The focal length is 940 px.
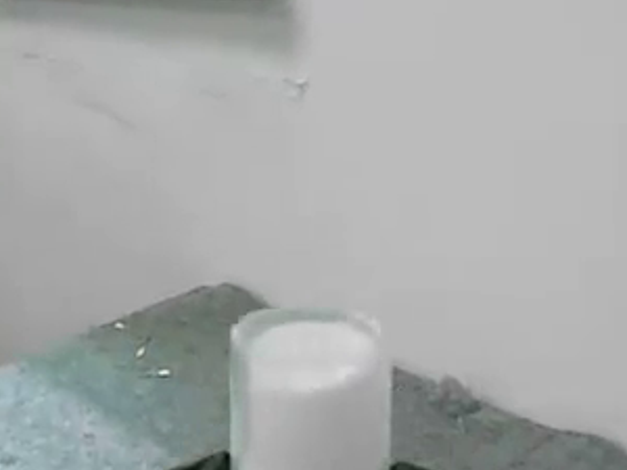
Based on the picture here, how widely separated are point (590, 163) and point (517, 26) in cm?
10.1

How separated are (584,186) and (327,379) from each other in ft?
1.774

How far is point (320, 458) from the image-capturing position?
0.109 meters

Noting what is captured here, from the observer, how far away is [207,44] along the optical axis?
824 millimetres

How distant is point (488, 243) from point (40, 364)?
14.74 inches

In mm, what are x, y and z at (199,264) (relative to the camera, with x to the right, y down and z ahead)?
(-114, 30, 954)

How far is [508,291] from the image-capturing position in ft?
2.262

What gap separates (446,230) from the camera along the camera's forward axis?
0.711 metres

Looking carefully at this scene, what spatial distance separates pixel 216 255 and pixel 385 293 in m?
0.218

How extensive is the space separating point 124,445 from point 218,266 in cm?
29.1

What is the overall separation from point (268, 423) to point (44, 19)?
952mm

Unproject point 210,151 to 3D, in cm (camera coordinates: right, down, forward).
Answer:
(-9.5, -7.6, 87.8)

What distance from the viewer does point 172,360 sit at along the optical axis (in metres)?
0.775

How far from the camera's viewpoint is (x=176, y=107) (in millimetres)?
889

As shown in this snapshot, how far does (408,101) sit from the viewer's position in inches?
27.41

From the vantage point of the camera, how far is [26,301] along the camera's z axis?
127.7 cm

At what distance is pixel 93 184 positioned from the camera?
105.1 centimetres

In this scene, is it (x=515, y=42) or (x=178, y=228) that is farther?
(x=178, y=228)

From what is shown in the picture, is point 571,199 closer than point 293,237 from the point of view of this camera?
Yes

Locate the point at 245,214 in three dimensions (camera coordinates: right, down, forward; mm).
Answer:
(-62, -19, 873)
